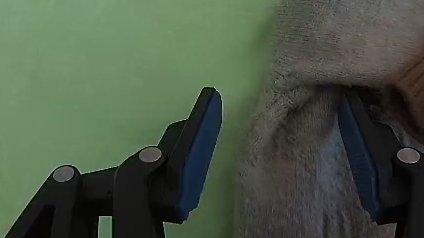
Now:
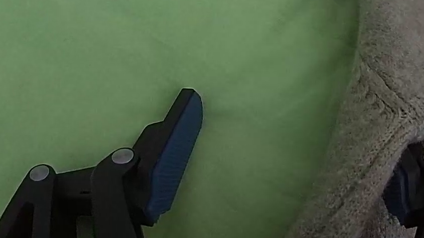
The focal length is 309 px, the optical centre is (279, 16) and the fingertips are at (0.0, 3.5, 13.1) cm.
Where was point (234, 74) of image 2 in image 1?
[220, 75]
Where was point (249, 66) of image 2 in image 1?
[230, 64]
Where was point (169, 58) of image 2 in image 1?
[161, 81]
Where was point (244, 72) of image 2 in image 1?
[227, 70]
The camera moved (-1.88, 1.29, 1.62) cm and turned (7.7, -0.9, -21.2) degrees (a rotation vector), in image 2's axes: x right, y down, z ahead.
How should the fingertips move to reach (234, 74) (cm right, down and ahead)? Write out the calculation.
In image 1: (220, 75)
Lens distortion: small
With the camera's turn undone = (220, 75) rotated by (-7.7, 0.9, 21.2) degrees = (198, 93)
Parallax in x = 198 - 234 = -36 px
Pixels from centre = 198 - 279 = -81 px
Depth = (focal length * move right - pixels from centre * move ahead) / parallax = (309 * (-1.88) - (-81) * 1.62) / (-36) = (-580.92 - (-131.22)) / (-36) = -449.7 / (-36) = 12.5 cm
Right of the camera = (x - centre x) * depth / focal length = (234 - 279) * 12.5 / 309 = -1.8 cm
Down from the camera = (y - centre y) * depth / focal length = (74 - 16) * 12.5 / 309 = 2.3 cm
Offset = (right, down, depth) - fingertips = (-1.8, 2.3, 12.5) - (0.0, 3.5, 13.1) = (-1.8, -1.2, -0.6) cm
Is that point where the fingertips would close? maybe
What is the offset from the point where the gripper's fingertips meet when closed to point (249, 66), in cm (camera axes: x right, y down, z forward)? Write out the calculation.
In image 1: (230, 64)
Lens distortion: small
With the camera's turn undone = (230, 64) rotated by (-7.7, 0.9, 21.2) degrees = (212, 86)
Parallax in x = 212 - 249 = -37 px
Pixels from centre = 212 - 279 = -67 px
Depth = (focal length * move right - pixels from centre * move ahead) / parallax = (309 * (-1.88) - (-67) * 1.62) / (-37) = (-580.92 - (-108.54)) / (-37) = -472.38 / (-37) = 12.8 cm
Right of the camera = (x - centre x) * depth / focal length = (249 - 279) * 12.8 / 309 = -1.2 cm
Down from the camera = (y - centre y) * depth / focal length = (66 - 16) * 12.8 / 309 = 2.1 cm
Offset = (right, down, depth) - fingertips = (-1.2, 2.1, 12.8) - (0.0, 3.5, 13.1) = (-1.2, -1.4, -0.3) cm
Is that point where the fingertips would close? maybe
